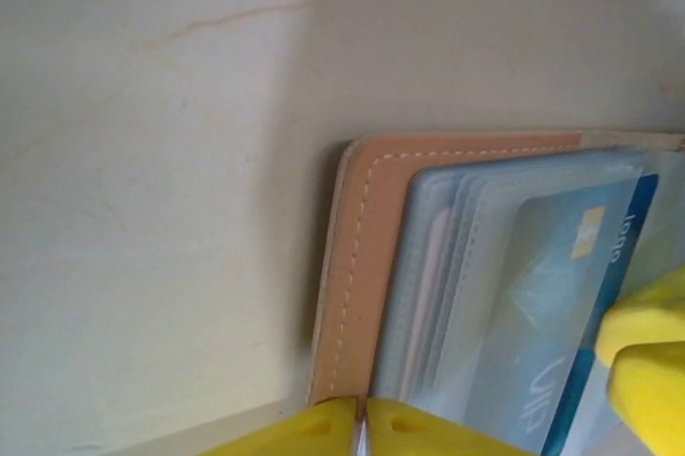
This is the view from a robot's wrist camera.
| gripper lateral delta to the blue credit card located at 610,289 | right 0.063 m |
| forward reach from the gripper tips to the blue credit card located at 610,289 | 0.044 m |
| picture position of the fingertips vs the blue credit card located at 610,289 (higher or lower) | lower |
